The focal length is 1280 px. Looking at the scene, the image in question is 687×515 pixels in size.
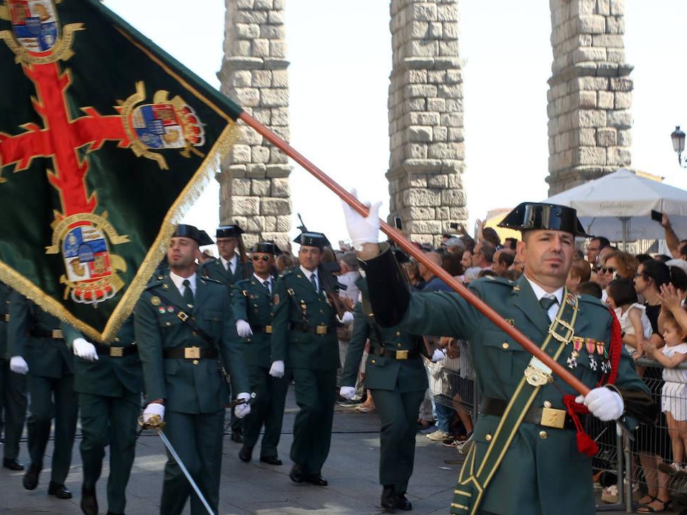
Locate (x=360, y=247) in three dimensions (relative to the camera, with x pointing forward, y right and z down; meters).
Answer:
(4.59, 0.06, -0.03)

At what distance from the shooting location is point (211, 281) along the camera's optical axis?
25.3 ft

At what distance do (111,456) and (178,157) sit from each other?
298 cm

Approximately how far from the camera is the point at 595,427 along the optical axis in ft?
30.8

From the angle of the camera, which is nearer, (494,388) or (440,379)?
(494,388)

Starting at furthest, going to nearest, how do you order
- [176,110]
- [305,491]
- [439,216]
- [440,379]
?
[439,216] > [440,379] > [305,491] > [176,110]

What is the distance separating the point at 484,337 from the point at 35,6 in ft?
8.68

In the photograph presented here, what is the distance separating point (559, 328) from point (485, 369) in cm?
33

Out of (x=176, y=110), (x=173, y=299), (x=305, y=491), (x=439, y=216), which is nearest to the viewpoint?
(x=176, y=110)

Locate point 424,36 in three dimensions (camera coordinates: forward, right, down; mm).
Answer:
(21693, 1378, -3762)

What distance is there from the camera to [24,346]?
945 centimetres

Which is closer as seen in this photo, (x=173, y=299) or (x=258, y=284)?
(x=173, y=299)

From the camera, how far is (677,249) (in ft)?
38.9

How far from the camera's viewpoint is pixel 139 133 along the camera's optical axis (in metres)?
6.04

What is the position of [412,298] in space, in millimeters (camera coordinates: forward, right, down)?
(4744, 256, 150)

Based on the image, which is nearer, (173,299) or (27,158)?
(27,158)

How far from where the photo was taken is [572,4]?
69.4 feet

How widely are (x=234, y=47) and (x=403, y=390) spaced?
1398cm

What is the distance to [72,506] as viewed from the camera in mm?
8856

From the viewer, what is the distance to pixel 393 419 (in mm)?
8939

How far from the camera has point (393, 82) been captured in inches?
888

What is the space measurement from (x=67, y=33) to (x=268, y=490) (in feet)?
15.5

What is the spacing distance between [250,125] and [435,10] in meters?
16.9
